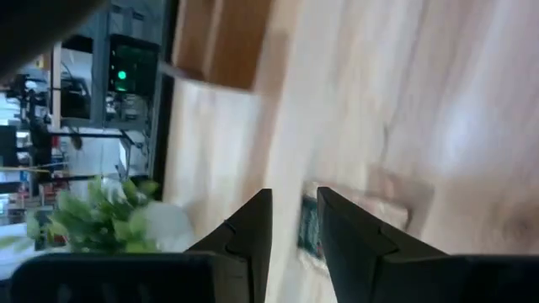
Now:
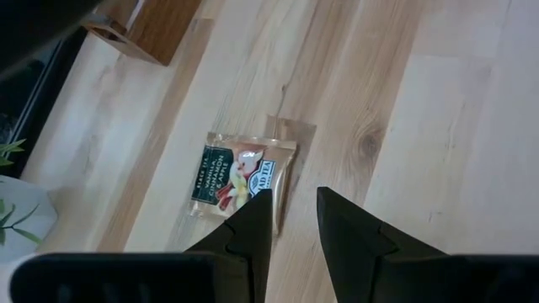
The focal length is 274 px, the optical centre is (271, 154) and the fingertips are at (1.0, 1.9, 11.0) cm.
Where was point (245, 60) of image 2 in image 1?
[332, 87]
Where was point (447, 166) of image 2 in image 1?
out of view
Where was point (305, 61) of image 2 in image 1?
[412, 94]
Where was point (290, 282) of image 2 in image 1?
out of view
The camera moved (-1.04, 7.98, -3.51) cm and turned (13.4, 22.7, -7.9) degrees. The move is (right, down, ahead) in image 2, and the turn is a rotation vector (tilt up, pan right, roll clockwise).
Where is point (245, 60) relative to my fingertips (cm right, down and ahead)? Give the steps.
Match in image 1: (332, 87)
Lens distortion: small
Corrected for the turn = (332, 87) rotated by (-13.4, -22.7, 7.9) degrees = (226, 155)
Parallax in y = 155 − 60 = 95 px
Pixels from centre = 155 − 154 = 1 px
Depth = (focal length × move down − pixels from centre × move ahead) ÷ parallax = (274 × 7.98 − 1 × (-3.51)) ÷ 95 = (2186.52 − (-3.51)) ÷ 95 = 2190.03 ÷ 95 = 23.1 cm
Right of the camera = (x − centre x) × depth ÷ focal length = (245 − 271) × 23.1 ÷ 274 = -2.2 cm
Down from the camera = (y − centre y) × depth ÷ focal length = (60 − 154) × 23.1 ÷ 274 = -7.9 cm
Offset = (right, down, depth) − fingertips = (-2.2, -7.9, 23.1) − (1.0, 1.9, 11.0) = (-3.2, -9.8, 12.1) cm
Between the fingers? no
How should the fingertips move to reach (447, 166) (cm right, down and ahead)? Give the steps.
Match in image 1: out of view, so can't triangulate
Depth by eye ≈ 14.6 cm
Right of the camera = (x − centre x) × depth ÷ focal length = (447 − 271) × 14.6 ÷ 274 = 9.4 cm
Down from the camera = (y − centre y) × depth ÷ focal length = (166 − 154) × 14.6 ÷ 274 = 0.6 cm
Offset = (right, down, depth) − fingertips = (9.4, 0.6, 14.6) − (1.0, 1.9, 11.0) = (8.4, -1.3, 3.6) cm
Between the fingers? no
